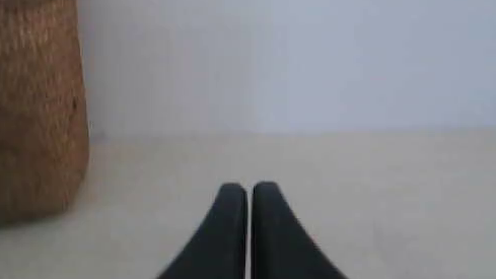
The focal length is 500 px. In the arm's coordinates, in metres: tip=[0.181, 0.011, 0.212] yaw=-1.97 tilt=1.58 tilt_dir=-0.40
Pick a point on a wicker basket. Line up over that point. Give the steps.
Wicker basket: pixel (3, 94)
Where the gripper would land: below the image
Offset right in the image ≈ -0.235 m
Offset up in the image ≈ 0.337 m
Image right, in the arm's axes = (cos(yaw), sin(yaw)) = (cos(-1.97), sin(-1.97)) = (-0.389, -0.921)
Image up, in the arm's axes = (-sin(yaw), cos(yaw)) = (0.921, -0.389)
Move = offset right * image right + offset up * image up = -0.235 * (-0.389, -0.921) + 0.337 * (0.921, -0.389) = (0.402, 0.085) m
Target = tip + move = (0.181, 0.011) + (0.402, 0.085) = (0.583, 0.096) m
Length of the move = sqrt(0.402^2 + 0.085^2) = 0.411 m
Lined up to begin with (within 0.02 m)? 0.411 >= 0.02, so no
